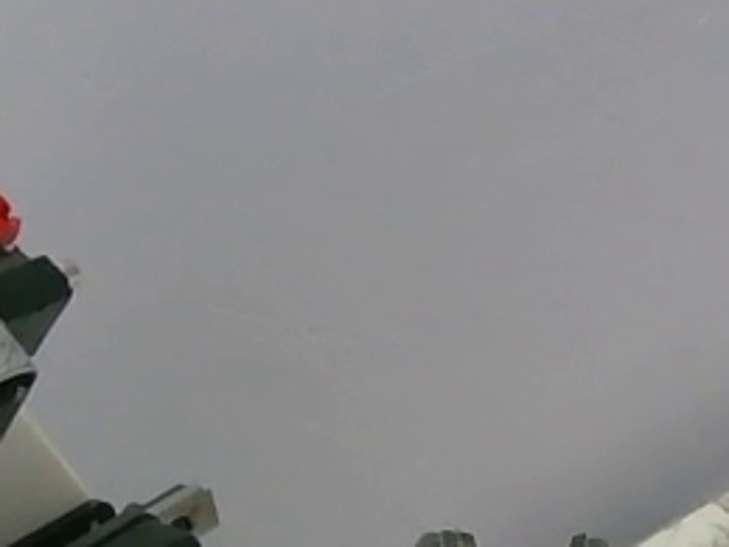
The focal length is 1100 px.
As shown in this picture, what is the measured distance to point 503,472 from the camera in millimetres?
698

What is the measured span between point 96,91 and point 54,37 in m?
0.031

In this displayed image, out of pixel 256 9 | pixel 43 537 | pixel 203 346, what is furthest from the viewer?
pixel 203 346

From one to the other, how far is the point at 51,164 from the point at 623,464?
1.257 feet

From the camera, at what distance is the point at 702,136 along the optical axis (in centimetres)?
65.5

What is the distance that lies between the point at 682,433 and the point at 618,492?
0.191 ft

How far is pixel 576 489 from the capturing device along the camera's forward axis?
705mm

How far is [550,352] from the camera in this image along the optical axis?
68.1cm

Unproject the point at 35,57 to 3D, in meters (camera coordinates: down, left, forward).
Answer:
(-0.107, 0.164, 0.619)

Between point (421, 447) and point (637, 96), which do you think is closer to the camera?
point (637, 96)

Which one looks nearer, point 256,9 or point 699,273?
point 256,9

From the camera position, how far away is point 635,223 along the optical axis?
2.181 ft

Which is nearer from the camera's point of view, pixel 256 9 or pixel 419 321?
pixel 256 9

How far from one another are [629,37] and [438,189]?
0.140 m

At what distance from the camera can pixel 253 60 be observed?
24.69 inches

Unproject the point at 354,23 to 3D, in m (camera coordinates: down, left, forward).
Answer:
(-0.133, 0.003, 0.626)

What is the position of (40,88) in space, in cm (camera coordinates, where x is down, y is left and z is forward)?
(-9.3, 16.3, 62.2)

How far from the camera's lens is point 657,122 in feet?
2.138

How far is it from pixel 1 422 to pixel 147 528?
3.9 cm

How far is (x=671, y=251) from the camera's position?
2.202ft

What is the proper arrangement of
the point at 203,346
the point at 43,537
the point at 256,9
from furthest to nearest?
the point at 203,346
the point at 256,9
the point at 43,537

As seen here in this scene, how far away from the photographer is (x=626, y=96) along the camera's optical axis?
0.646 meters

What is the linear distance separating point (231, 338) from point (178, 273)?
0.154 ft
